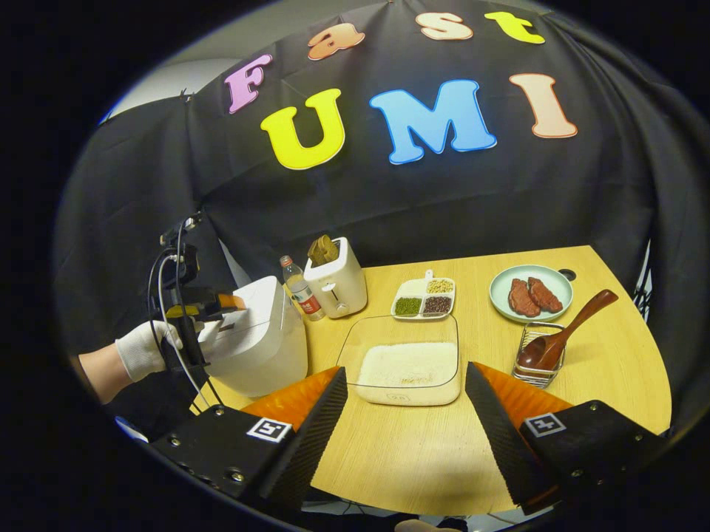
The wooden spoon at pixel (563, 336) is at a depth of 0.228 m.
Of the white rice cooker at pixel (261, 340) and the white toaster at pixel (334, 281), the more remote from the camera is the white toaster.
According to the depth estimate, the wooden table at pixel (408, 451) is 0.266 m from the camera.
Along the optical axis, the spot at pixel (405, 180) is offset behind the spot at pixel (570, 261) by 0.249 m.
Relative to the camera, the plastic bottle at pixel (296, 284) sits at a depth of 0.639 m.
